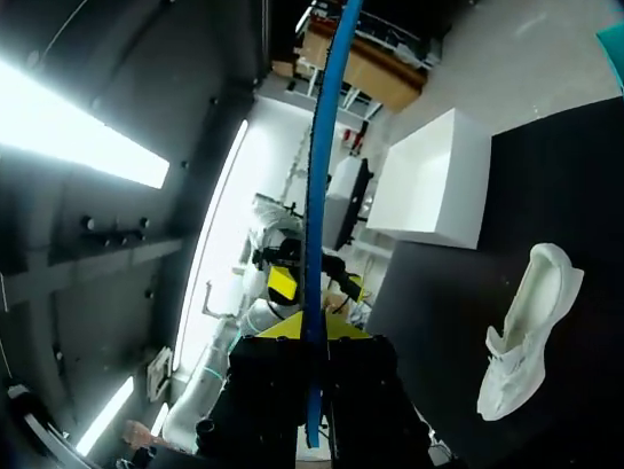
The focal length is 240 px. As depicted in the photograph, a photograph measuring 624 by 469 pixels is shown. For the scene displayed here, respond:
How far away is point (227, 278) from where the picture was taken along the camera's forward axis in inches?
184.66

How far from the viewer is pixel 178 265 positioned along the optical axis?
4624mm

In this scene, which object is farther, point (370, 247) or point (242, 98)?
point (242, 98)

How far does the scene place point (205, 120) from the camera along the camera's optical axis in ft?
14.035

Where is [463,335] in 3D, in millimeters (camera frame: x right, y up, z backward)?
(319, -218, -411)

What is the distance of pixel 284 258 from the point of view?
1.132 feet

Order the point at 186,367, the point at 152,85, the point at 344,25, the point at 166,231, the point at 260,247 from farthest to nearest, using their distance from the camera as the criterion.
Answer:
the point at 186,367 → the point at 166,231 → the point at 152,85 → the point at 260,247 → the point at 344,25

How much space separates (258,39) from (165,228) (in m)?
4.081

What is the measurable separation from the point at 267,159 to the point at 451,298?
4.643 m

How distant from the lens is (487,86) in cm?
136.3

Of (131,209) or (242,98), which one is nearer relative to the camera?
(131,209)

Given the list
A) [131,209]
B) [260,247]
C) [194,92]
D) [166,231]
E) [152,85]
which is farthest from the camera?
[166,231]

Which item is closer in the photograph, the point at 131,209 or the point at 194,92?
the point at 131,209

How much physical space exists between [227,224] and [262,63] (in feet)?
11.274

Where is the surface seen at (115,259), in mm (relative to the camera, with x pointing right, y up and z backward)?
(-2519, -345, -2337)

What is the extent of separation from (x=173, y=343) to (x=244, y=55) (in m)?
6.491

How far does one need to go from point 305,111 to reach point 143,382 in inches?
246.09

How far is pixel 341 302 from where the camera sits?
2.974m

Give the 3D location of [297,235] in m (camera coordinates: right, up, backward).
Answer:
(-0.024, -0.002, -0.394)

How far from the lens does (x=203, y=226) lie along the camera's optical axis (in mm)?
4564

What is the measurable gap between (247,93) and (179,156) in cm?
200.3

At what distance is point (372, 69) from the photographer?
104.13 inches

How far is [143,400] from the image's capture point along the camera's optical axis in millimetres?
2697
